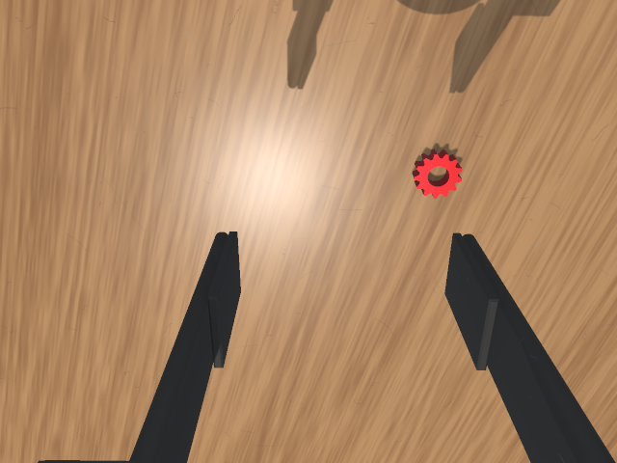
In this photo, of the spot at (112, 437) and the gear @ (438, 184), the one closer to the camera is the gear @ (438, 184).
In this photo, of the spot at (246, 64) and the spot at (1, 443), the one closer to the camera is the spot at (246, 64).
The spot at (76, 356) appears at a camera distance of 32.3 cm.
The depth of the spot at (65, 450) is 36.0 cm.
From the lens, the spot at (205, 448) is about 35.3 cm away.
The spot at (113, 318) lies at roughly 31.0 cm from the camera.
